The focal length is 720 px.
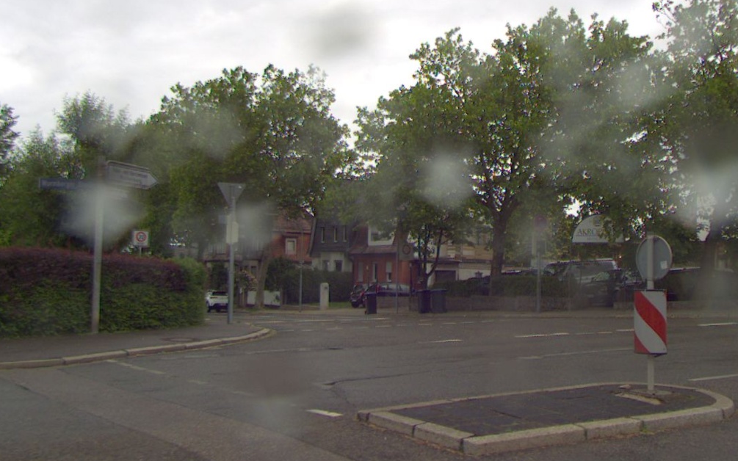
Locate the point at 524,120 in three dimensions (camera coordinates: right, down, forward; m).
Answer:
(5.93, -4.02, 27.24)

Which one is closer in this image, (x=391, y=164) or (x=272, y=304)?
(x=391, y=164)

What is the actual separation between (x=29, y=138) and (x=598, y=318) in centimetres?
2636

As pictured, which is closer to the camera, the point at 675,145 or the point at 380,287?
the point at 675,145

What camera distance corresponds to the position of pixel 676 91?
23890 mm

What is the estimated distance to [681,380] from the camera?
6.70 m

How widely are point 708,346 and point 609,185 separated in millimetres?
20739

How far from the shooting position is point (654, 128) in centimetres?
2329

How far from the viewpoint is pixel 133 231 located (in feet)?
95.9

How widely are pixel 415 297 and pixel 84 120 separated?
17.6 metres

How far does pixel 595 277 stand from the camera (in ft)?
23.2

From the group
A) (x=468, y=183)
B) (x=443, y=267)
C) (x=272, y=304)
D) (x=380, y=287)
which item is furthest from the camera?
(x=272, y=304)

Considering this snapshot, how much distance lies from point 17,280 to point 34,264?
407 mm

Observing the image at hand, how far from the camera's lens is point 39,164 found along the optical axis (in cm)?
2808

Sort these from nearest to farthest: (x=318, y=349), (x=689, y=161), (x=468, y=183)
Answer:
(x=318, y=349) → (x=689, y=161) → (x=468, y=183)

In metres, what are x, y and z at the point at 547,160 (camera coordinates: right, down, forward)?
(7.00, -2.64, 28.11)

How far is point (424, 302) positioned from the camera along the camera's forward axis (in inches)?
1328

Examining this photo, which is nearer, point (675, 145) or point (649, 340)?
point (649, 340)

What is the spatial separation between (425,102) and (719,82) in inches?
417

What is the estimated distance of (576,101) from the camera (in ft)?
89.9

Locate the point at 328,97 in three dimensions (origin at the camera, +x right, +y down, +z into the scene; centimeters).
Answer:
(-276, -895, 5058)

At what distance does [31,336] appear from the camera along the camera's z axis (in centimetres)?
1411

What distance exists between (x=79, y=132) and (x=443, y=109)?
15.2 meters
